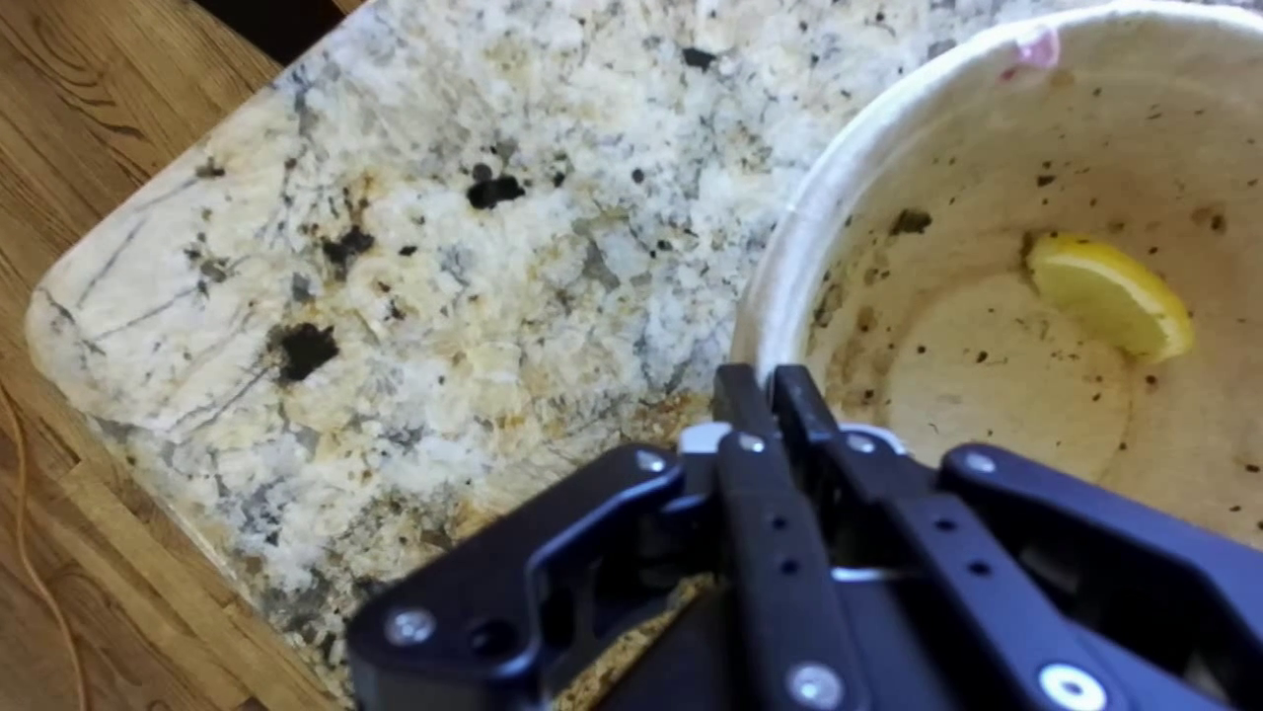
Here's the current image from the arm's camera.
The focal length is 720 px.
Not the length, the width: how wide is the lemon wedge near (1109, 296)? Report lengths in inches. The physical width of the lemon wedge near (1109, 296) comes out to 1.0 inches.
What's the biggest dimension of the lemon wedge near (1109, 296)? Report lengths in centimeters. The span of the lemon wedge near (1109, 296) along its longest direction is 5.7 centimeters.
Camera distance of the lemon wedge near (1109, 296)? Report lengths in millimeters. From where the picture was taken, the lemon wedge near (1109, 296) is about 218 millimeters away.
